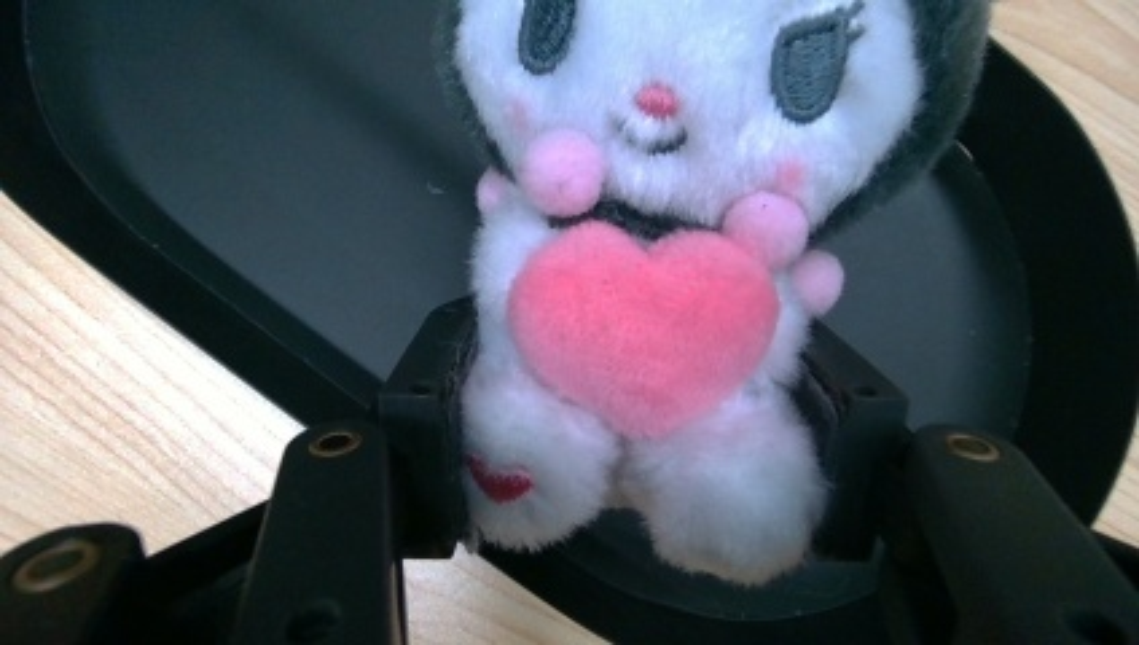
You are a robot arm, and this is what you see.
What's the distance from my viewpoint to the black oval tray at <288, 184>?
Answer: 15.2 cm
